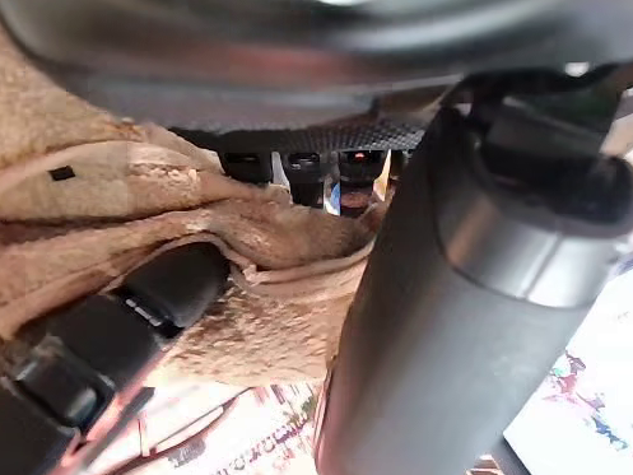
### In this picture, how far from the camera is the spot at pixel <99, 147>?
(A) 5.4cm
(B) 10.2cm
B

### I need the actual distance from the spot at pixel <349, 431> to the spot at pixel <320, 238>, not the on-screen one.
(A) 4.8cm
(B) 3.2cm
A

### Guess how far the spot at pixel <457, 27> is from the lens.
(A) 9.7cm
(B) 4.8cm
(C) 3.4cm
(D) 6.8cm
B

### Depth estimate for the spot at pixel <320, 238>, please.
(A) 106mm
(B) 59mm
A

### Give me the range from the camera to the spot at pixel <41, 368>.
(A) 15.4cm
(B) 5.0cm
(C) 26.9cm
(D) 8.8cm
D

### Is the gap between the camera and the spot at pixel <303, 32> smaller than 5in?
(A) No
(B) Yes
B

